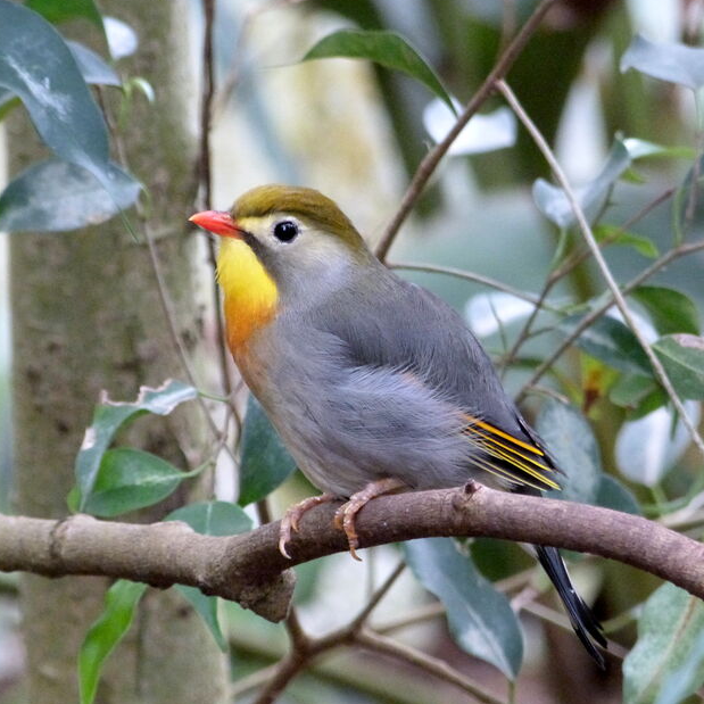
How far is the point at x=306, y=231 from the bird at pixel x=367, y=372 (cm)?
5.4 centimetres.
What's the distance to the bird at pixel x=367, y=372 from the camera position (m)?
0.482 metres.
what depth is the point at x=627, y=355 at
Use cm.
46.3 centimetres.
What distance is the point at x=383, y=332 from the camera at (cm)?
48.8 centimetres.
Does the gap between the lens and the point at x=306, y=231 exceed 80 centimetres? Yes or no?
No.
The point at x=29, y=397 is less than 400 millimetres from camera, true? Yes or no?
No.
